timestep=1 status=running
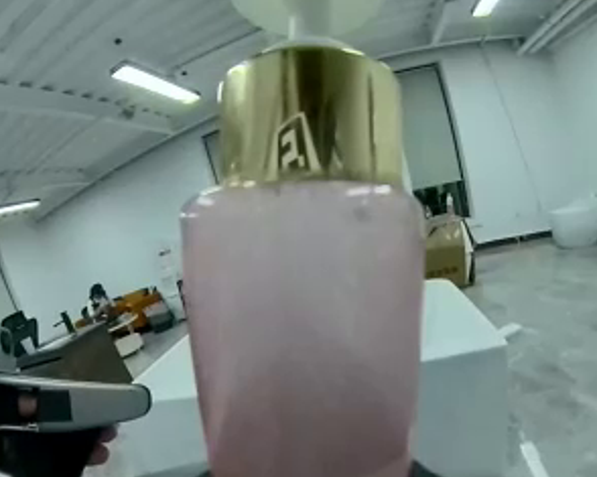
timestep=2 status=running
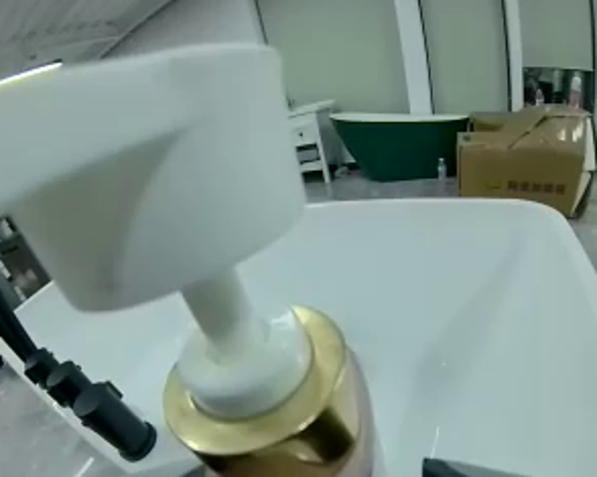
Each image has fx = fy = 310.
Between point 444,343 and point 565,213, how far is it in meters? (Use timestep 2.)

1.54 metres.

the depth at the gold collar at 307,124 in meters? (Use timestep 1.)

0.07 metres.

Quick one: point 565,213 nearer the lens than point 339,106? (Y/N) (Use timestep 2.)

Y.

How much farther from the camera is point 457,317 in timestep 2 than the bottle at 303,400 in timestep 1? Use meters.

0.64 metres.

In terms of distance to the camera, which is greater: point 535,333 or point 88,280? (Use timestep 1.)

Point 88,280.

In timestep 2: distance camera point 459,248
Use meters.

0.67 metres.

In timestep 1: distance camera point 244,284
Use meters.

0.06 metres.

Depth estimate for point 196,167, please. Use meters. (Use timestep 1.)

4.61 metres.

